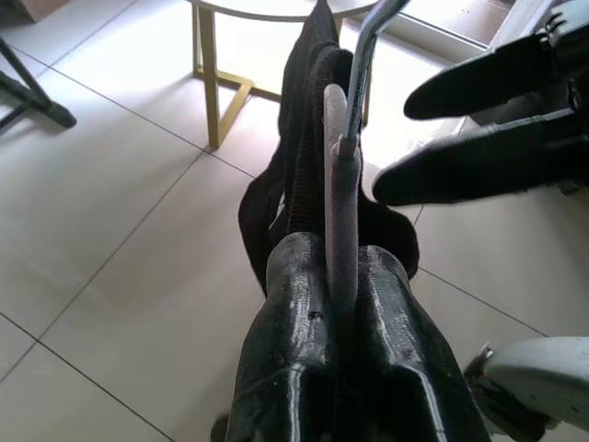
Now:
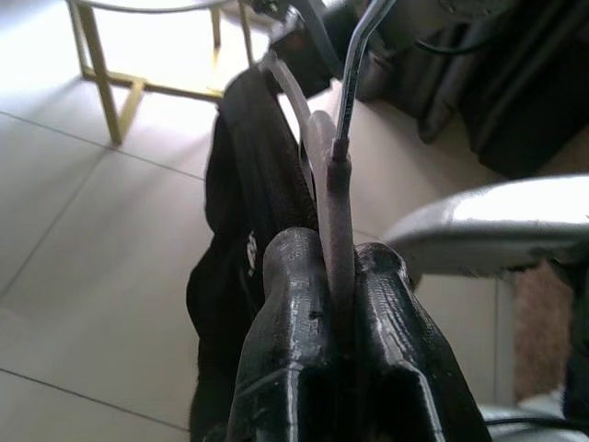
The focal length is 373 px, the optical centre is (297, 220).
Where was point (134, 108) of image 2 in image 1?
[237, 111]
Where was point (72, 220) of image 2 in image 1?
[158, 222]
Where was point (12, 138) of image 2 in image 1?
[119, 129]
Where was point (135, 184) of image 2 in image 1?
[224, 194]
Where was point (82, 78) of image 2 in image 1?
[193, 76]
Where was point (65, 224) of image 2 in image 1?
[151, 225]
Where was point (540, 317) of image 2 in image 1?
out of view
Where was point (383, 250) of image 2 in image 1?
on the gripper
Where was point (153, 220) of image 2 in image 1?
[235, 237]
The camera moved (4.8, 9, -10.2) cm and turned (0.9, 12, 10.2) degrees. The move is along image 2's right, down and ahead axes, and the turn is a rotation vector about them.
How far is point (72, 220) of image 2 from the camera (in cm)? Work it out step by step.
Match in image 1: (158, 222)
Lens distortion: small
Without the rotation = (158, 222) rotated by (-0.9, -12, -10.2) degrees = (64, 263)
Disparity in y = 263 − 220 = 43 px
Pixels from centre = 263 − 220 = 43 px
Depth = (focal length × move down − pixels from centre × move ahead) / disparity = (373 × 9 − 43 × (-10.2)) / 43 = (3357 − (-438.6)) / 43 = 3795.6 / 43 = 88.3 cm
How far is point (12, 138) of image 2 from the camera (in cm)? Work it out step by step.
Match in image 1: (119, 129)
Lens distortion: small
Without the rotation = (119, 129) rotated by (-0.9, -12, -10.2) degrees = (-4, 168)
Disparity in y = 168 − 138 = 30 px
Pixels from centre = 168 − 220 = -52 px
Depth = (focal length × move down − pixels from centre × move ahead) / disparity = (373 × 9 − (-52) × (-10.2)) / 30 = (3357 − 530.4) / 30 = 2826.6 / 30 = 94.2 cm
